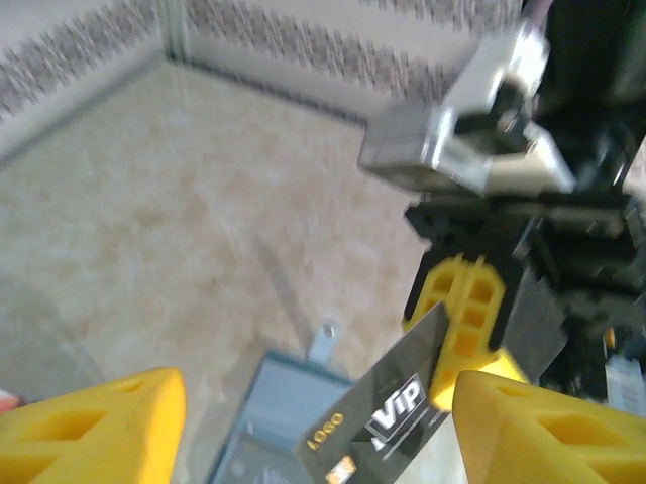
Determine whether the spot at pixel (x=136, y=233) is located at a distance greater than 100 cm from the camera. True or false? false
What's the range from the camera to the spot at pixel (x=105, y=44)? about 65.1 cm
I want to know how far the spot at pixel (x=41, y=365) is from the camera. about 38.1 cm
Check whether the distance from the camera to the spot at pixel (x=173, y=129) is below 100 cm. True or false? true
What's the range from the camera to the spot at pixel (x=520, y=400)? about 7.4 cm
